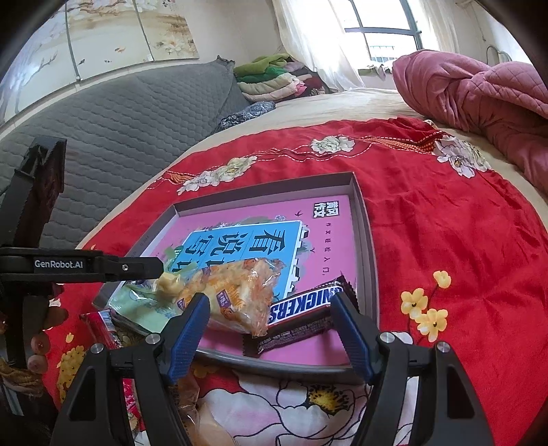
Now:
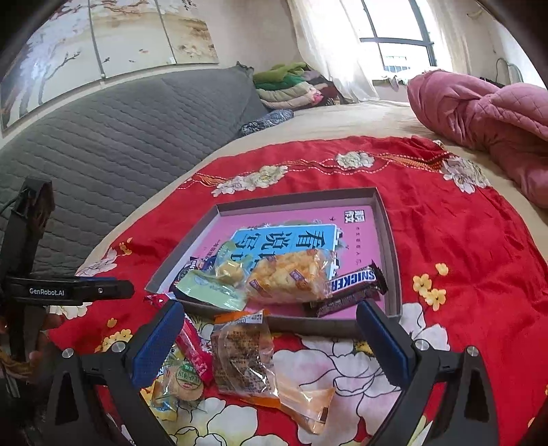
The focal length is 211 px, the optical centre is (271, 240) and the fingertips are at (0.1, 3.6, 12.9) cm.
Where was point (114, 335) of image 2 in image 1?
[71, 351]
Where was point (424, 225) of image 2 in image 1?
[417, 217]
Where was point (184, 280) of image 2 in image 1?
[118, 295]
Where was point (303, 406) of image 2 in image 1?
out of view
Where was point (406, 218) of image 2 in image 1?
[394, 209]
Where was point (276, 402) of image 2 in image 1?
out of view
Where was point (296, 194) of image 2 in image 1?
[260, 185]
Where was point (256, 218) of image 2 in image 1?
[214, 217]
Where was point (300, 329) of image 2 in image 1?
[239, 366]
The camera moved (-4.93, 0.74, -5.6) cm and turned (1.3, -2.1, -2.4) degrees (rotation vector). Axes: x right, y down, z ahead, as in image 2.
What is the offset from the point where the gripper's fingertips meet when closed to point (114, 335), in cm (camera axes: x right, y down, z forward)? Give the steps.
Same point in image 1: (71, 351)
Lens distortion: too large to triangulate
Depth ≈ 21.5 cm
Right of the camera ≈ -22.3 cm
Down from the camera ≈ 13.5 cm
From the fingertips = (right, down, depth) - fingertips = (-22.3, 13.5, 21.5) - (0.1, 3.6, 12.9) = (-22.4, 9.9, 8.6) cm
Would the fingertips close on that exact spot? no
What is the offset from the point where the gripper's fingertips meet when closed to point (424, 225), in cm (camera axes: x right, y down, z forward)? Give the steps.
Same point in image 1: (417, 217)
Lens distortion: too large to triangulate
Depth ≈ 22.3 cm
Right of the camera ≈ 20.0 cm
Down from the camera ≈ -1.9 cm
From the fingertips = (right, down, depth) - fingertips = (20.0, -1.9, 22.3) - (0.1, 3.6, 12.9) = (19.9, -5.5, 9.4) cm
Would the fingertips close on that exact spot? no
